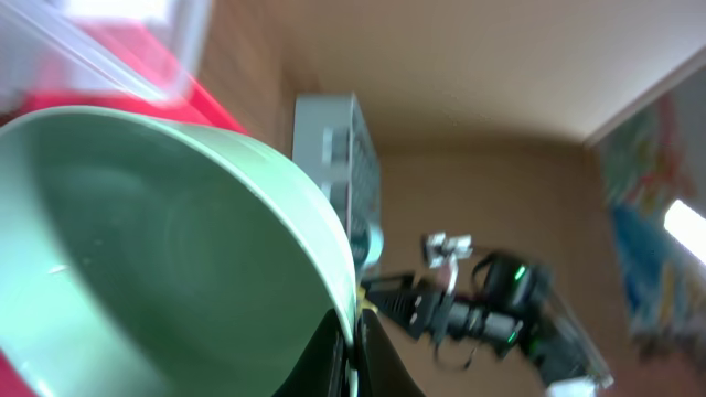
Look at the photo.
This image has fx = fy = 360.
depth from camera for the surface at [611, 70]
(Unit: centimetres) 71.4 centimetres
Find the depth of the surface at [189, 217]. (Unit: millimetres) 133 millimetres
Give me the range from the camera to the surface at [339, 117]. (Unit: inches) 23.6 inches
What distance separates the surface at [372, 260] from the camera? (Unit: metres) 0.809 metres
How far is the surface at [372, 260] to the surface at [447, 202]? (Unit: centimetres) 40.5 centimetres
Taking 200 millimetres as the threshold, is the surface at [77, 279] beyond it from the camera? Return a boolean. false
